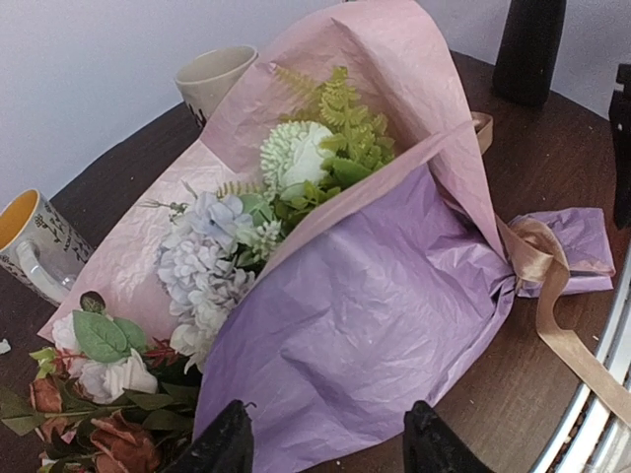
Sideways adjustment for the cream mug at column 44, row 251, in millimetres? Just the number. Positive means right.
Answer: -277
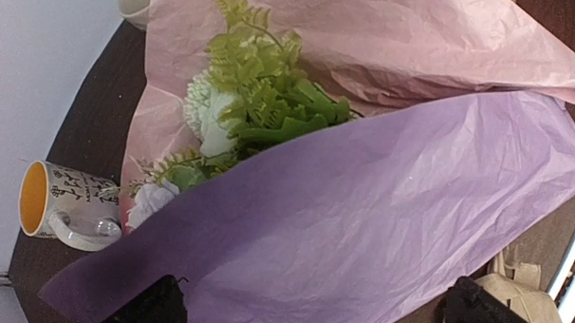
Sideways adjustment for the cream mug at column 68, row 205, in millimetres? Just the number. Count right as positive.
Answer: -265
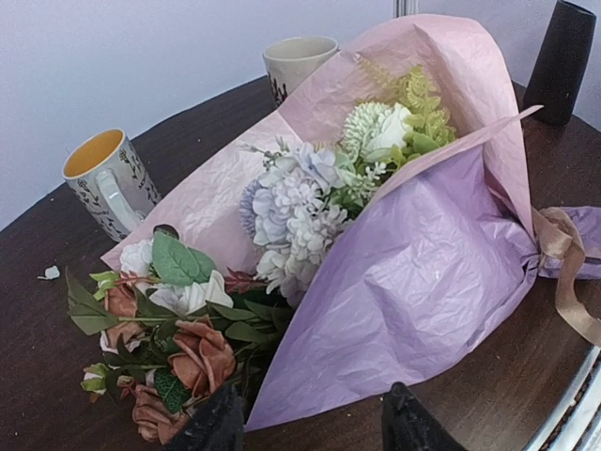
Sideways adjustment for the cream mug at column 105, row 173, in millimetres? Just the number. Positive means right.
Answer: -209
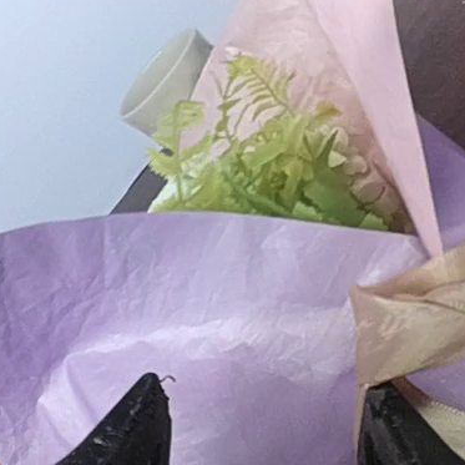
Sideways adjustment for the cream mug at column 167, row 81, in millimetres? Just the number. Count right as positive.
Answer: -62
